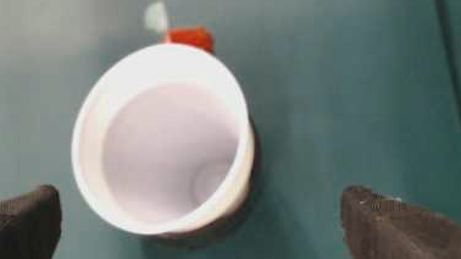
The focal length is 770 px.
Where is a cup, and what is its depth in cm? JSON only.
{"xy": [162, 134], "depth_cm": 36.1}
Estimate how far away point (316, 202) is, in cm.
39.5
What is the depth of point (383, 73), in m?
0.411
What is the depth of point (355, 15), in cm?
41.9
